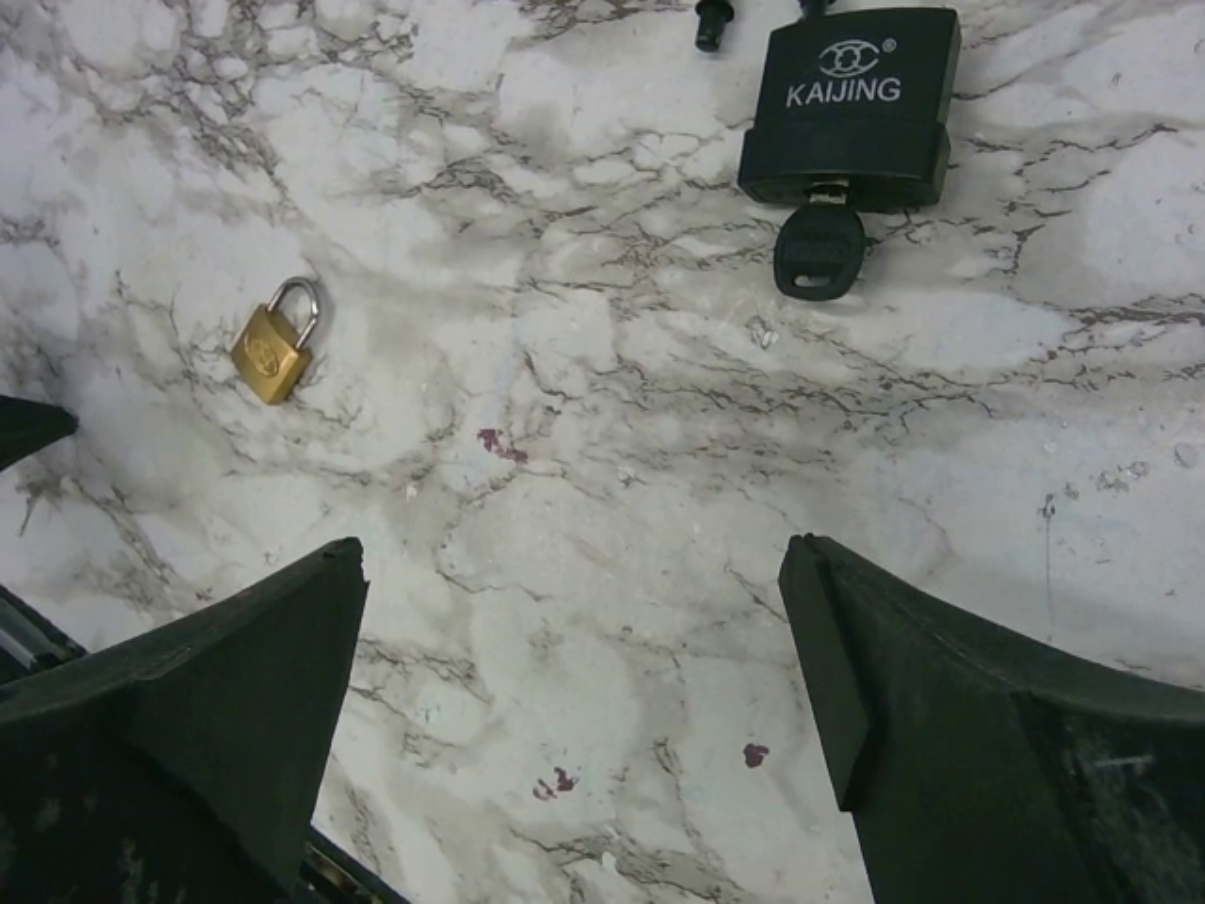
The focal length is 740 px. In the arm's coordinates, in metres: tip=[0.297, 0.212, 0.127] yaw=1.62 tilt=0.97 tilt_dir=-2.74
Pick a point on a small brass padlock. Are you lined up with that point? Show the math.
Small brass padlock: at (270, 353)
Going straight down, the gripper lands at: (745, 518)
Offset right in the picture ≈ -0.215 m
Offset up in the picture ≈ 0.074 m
Picture right, in the arm's axes = (cos(yaw), sin(yaw)) = (cos(1.62), sin(1.62)) = (-0.049, 0.999)
Picture up, in the arm's axes = (-sin(yaw), cos(yaw)) = (-0.999, -0.049)
Move = offset right * picture right + offset up * picture up = -0.215 * (-0.049, 0.999) + 0.074 * (-0.999, -0.049) = (-0.063, -0.218) m
Goal = tip + move = (0.297, 0.212) + (-0.063, -0.218) = (0.234, -0.006) m
Length of the move = sqrt((-0.063)^2 + (-0.218)^2) = 0.227 m
Lined up (within 0.02 m)? 0.227 >= 0.02, so no
